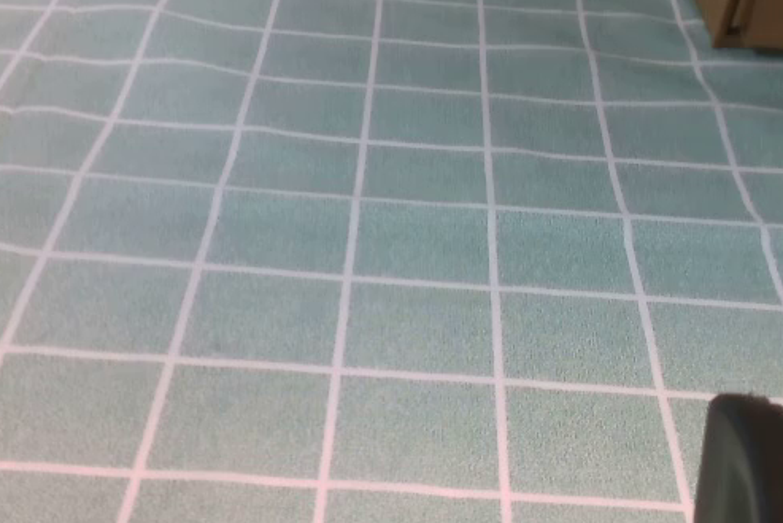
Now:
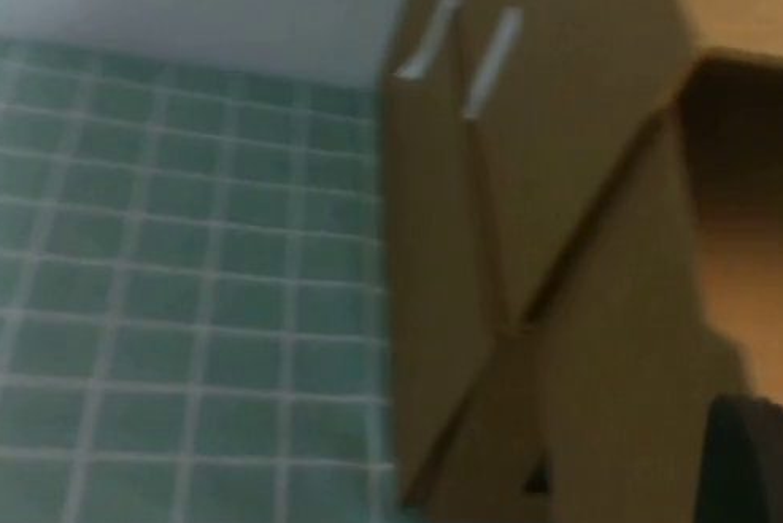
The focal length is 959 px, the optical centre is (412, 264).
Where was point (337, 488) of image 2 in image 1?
[642, 31]
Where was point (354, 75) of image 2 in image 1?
out of view
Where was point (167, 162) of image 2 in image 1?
out of view
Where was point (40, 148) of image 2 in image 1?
out of view
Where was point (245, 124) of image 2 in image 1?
out of view
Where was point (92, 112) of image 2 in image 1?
out of view
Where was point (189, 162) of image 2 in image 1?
out of view
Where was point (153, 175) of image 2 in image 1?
out of view
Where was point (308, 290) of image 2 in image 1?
out of view
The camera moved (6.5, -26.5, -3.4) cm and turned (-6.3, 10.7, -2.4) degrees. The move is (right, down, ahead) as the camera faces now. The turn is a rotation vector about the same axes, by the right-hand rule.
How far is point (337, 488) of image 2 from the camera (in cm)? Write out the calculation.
Same point in image 1: (642, 31)
Lens distortion: small
Corrected for the turn = (642, 31) rotated by (6.3, -10.7, 2.4) degrees = (475, -70)
Disparity in y = -70 - 488 = -558 px
Pixels from centre = -70 - 264 = -334 px
Depth = (focal length * move down - pixels from centre * move ahead) / disparity = (959 * (-26.5) - (-334) * (-3.4)) / (-558) = (-25413.5 - 1135.6) / (-558) = -26549.1 / (-558) = 47.6 cm
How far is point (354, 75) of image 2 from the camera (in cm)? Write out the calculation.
Same point in image 1: out of view, so can't triangulate
Depth ≈ 68.0 cm
